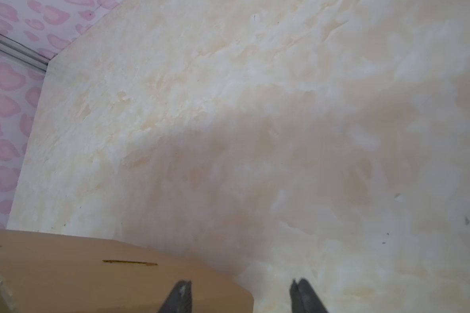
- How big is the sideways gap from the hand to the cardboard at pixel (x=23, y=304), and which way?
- Roughly 7.7 centimetres to the left for the cardboard at pixel (x=23, y=304).
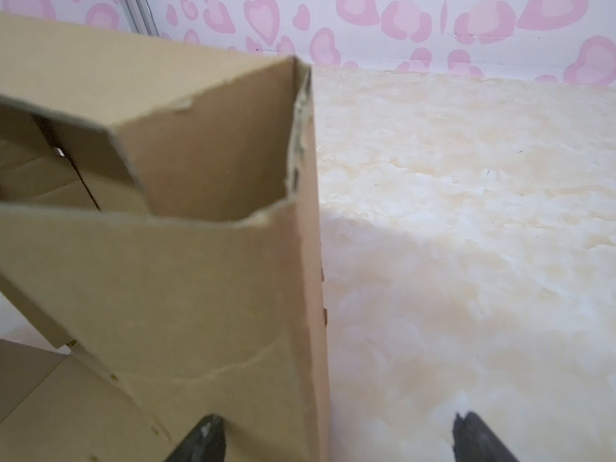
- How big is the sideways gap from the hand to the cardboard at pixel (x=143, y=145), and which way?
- Roughly 3.7 centimetres to the left for the cardboard at pixel (x=143, y=145).
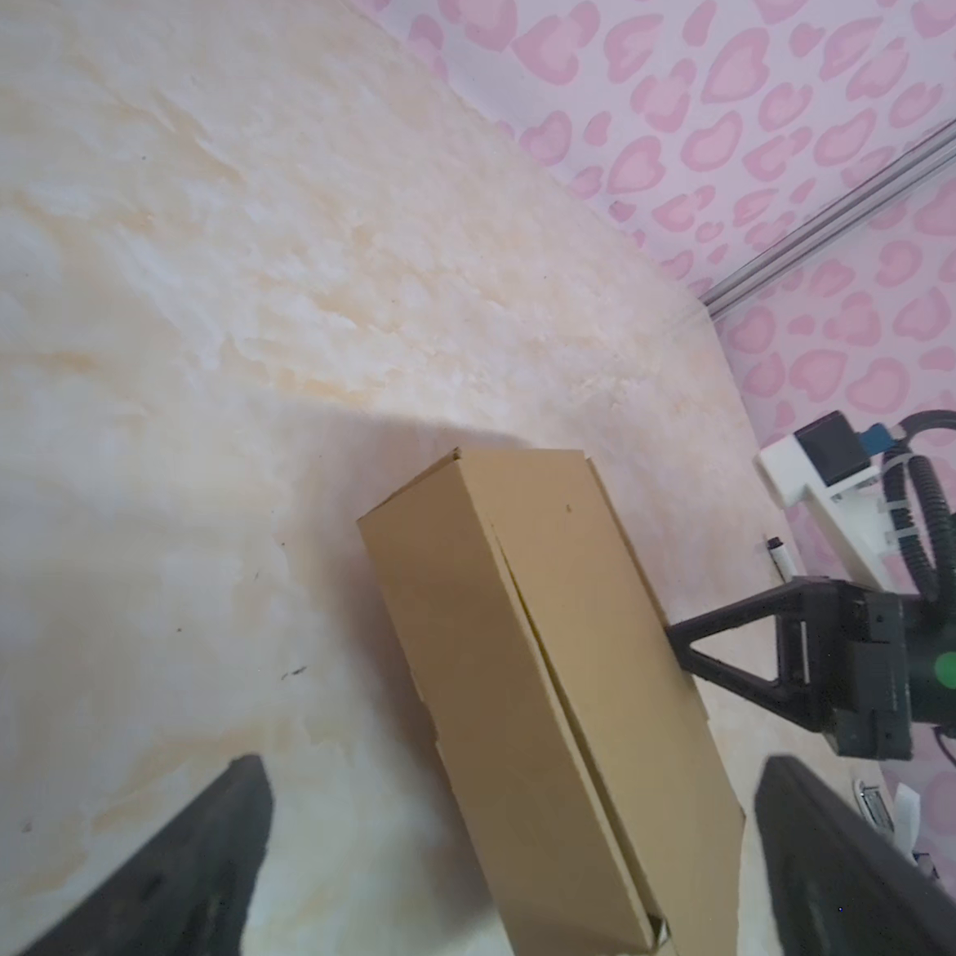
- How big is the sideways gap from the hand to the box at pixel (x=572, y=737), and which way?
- Roughly 2.1 centimetres to the right for the box at pixel (x=572, y=737).
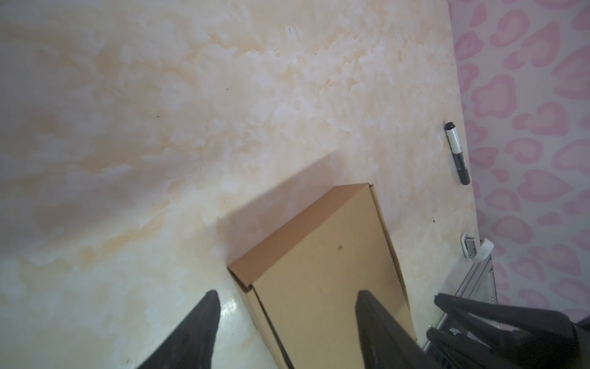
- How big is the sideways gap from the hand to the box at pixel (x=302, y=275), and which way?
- Roughly 1.3 centimetres to the right for the box at pixel (x=302, y=275).
